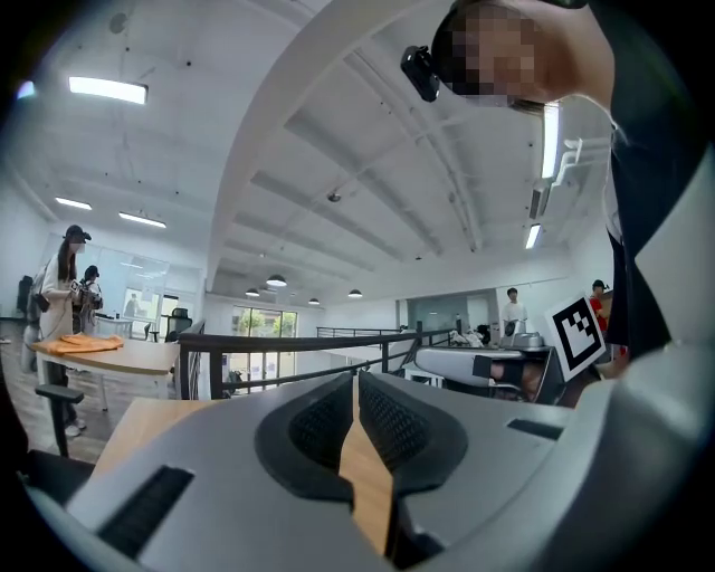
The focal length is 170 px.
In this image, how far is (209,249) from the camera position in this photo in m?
2.272

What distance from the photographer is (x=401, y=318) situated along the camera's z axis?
6.662 meters

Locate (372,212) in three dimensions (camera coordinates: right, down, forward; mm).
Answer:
(384, -1877, 4100)

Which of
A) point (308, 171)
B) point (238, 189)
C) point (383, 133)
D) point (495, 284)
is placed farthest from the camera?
point (495, 284)

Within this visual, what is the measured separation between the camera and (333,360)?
28.961 ft

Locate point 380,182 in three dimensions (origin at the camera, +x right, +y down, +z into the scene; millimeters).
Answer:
(449, -2037, 2998)

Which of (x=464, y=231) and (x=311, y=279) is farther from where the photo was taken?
(x=311, y=279)

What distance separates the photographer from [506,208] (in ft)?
9.726

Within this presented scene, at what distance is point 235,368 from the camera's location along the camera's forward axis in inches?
265.82

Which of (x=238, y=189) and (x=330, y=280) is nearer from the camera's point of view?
(x=238, y=189)

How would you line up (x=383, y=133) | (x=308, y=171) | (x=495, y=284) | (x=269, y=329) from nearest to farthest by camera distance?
(x=383, y=133)
(x=308, y=171)
(x=495, y=284)
(x=269, y=329)

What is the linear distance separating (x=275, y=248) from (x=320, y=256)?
1.664 m

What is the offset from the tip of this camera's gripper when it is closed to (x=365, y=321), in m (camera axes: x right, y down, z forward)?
(0.368, 1.537, 7.390)

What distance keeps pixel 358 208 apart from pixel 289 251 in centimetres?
319.7

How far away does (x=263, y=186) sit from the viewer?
2.863 m

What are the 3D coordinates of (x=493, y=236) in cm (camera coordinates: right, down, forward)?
(410.6, -151.1, 419.5)

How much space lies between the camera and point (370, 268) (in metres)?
7.437

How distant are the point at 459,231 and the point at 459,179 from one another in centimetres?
247.1

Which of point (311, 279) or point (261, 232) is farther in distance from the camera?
point (311, 279)

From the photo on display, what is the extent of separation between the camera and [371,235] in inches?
204.14

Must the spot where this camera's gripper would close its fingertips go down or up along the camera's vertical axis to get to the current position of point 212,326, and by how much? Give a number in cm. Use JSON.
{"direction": "down", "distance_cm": 166.3}

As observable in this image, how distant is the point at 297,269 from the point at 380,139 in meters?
6.090

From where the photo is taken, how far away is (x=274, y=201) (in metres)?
3.487

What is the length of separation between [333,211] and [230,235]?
3.398 meters

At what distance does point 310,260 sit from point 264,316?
3.467 m

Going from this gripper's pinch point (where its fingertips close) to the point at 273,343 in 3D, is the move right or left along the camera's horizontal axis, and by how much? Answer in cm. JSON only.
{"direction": "left", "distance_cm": 51.2}

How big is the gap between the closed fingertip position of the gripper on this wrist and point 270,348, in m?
1.010
